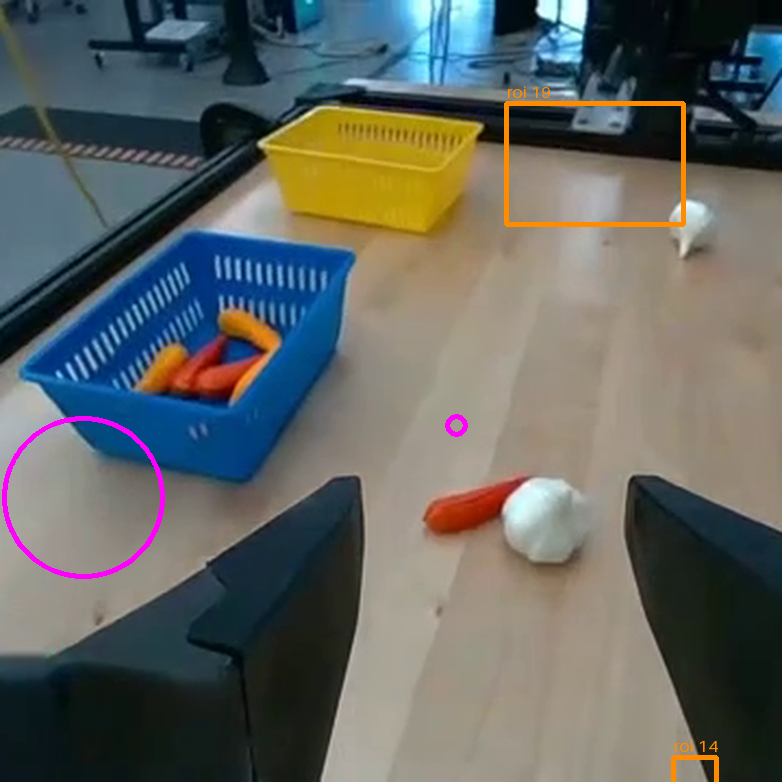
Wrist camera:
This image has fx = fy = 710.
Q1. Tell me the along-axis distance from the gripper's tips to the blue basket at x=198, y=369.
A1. About 27.7 cm

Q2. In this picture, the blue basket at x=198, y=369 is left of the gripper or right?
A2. Left

